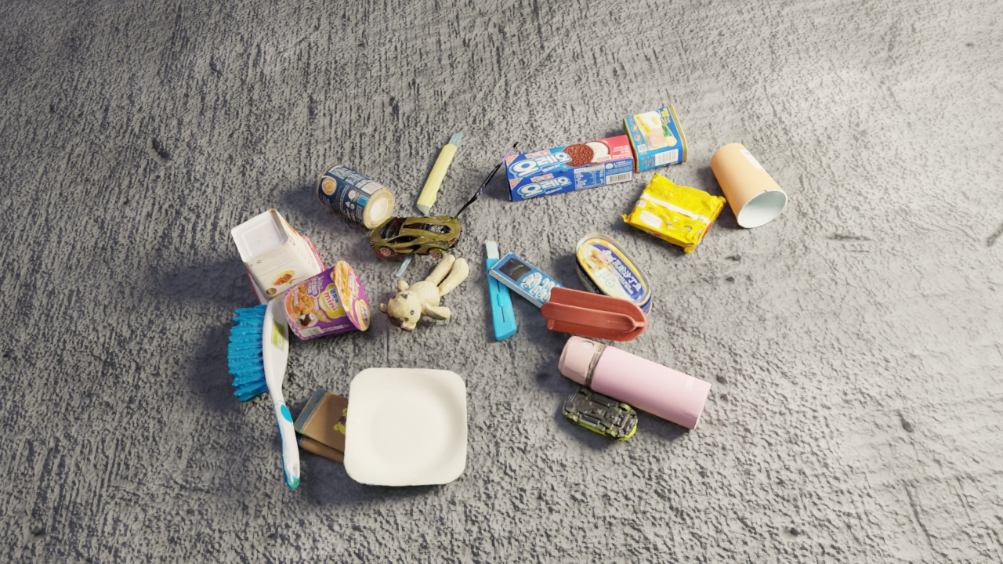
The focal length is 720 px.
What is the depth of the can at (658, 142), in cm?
118.5
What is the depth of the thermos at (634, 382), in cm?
97.6
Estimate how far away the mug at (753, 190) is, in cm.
110.5
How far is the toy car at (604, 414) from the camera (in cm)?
96.7
